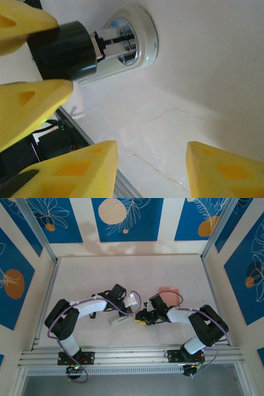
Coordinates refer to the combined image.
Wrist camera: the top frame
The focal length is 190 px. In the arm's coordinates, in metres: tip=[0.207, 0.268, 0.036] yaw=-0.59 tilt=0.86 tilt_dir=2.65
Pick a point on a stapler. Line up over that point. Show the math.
Stapler: at (125, 43)
Going straight down, the gripper lands at: (186, 125)
Error right in the image ≈ -0.033 m
Error up in the image ≈ 0.043 m
Image right, in the arm's axes = (cos(yaw), sin(yaw)) = (cos(-0.59), sin(-0.59)) = (0.831, -0.556)
Image up, in the arm's axes = (-sin(yaw), cos(yaw)) = (0.556, 0.831)
Move = error right × image right + error up × image up = -0.033 × (0.831, -0.556) + 0.043 × (0.556, 0.831) = (-0.004, 0.054) m
Goal = tip + move = (0.207, 0.268) + (-0.004, 0.054) = (0.203, 0.322) m
Length of the move = √((-0.004)² + 0.054²) = 0.054 m
Lined up before moving (within 0.02 m)? 0.054 ≥ 0.02, so no
